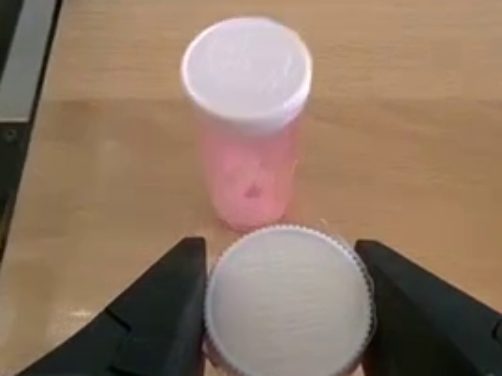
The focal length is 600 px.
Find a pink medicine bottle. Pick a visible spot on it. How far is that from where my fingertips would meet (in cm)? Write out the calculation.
Where the fingertips would meet: at (285, 276), depth ≈ 11.0 cm
Pink medicine bottle: at (247, 58), depth ≈ 12.6 cm
Ahead = object depth − fingertip depth = 12.6 − 11.0 = 1.6 cm
Right of the fingertips ≈ -0.6 cm
Down from the fingertips ≈ -4.3 cm
Distance = √(ahead² + right² + down²) = √(1.6² + (-0.6)² + (-4.3)²) = 4.6 cm
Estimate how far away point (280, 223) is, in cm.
17.5
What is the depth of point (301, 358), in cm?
9.2
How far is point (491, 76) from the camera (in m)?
0.194
